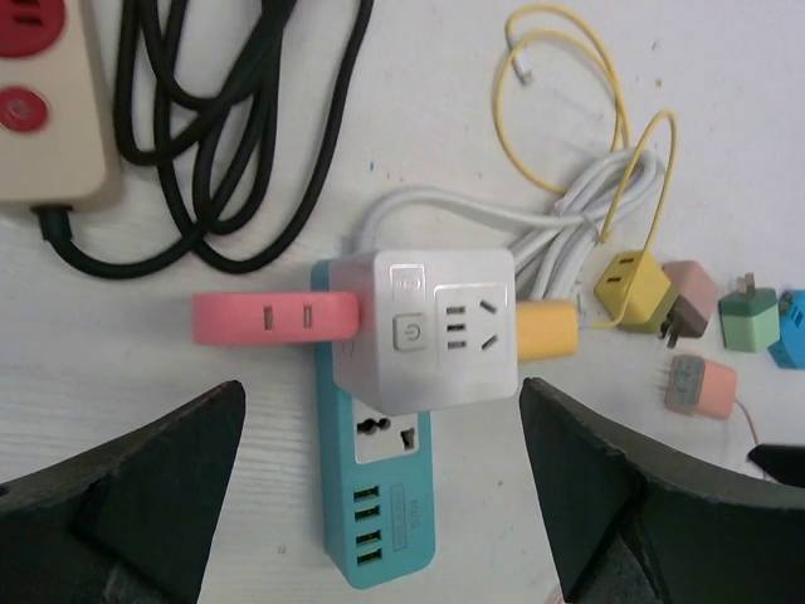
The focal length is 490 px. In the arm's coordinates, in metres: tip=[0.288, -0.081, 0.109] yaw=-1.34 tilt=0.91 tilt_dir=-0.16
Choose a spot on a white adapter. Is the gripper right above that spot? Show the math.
White adapter: pixel (434, 345)
Where the gripper would land: (296, 350)
Gap right in the picture ≈ 0.027 m
Gap up in the picture ≈ 0.010 m
Picture right, in the arm's axes = (cos(yaw), sin(yaw)) = (cos(-1.34), sin(-1.34)) = (0.229, -0.973)
Picture up, in the arm's axes = (-sin(yaw), cos(yaw)) = (0.973, 0.229)
Move = gap right * picture right + gap up * picture up = 0.027 * (0.229, -0.973) + 0.010 * (0.973, 0.229) = (0.016, -0.024) m
Target = tip + move = (0.288, -0.081) + (0.016, -0.024) = (0.304, -0.105) m
Distance to move = sqrt(0.016^2 + (-0.024)^2) = 0.029 m
Lined up (within 0.02 m)? 0.029 >= 0.02, so no
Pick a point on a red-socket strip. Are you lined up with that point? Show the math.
Red-socket strip: pixel (228, 320)
Where the gripper would land: (296, 350)
Gap right in the picture ≈ -0.042 m
Gap up in the picture ≈ 0.020 m
Picture right, in the arm's axes = (cos(yaw), sin(yaw)) = (cos(-1.34), sin(-1.34)) = (0.229, -0.973)
Picture up, in the arm's axes = (-sin(yaw), cos(yaw)) = (0.973, 0.229)
Move = gap right * picture right + gap up * picture up = -0.042 * (0.229, -0.973) + 0.020 * (0.973, 0.229) = (0.010, 0.045) m
Target = tip + move = (0.288, -0.081) + (0.010, 0.045) = (0.298, -0.036) m
Distance to move = sqrt(0.010^2 + 0.045^2) = 0.046 m
Lined up (within 0.02 m)? 0.046 >= 0.02, so no
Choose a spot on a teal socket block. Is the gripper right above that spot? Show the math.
Teal socket block: pixel (750, 315)
Where the gripper would land: (296, 350)
Gap right in the picture ≈ 0.352 m
Gap up in the picture ≈ 0.014 m
Picture right, in the arm's axes = (cos(yaw), sin(yaw)) = (cos(-1.34), sin(-1.34)) = (0.229, -0.973)
Picture up, in the arm's axes = (-sin(yaw), cos(yaw)) = (0.973, 0.229)
Move = gap right * picture right + gap up * picture up = 0.352 * (0.229, -0.973) + 0.014 * (0.973, 0.229) = (0.094, -0.339) m
Target = tip + move = (0.288, -0.081) + (0.094, -0.339) = (0.382, -0.420) m
Distance to move = sqrt(0.094^2 + (-0.339)^2) = 0.352 m
Lined up (within 0.02 m)? 0.352 >= 0.02, so no
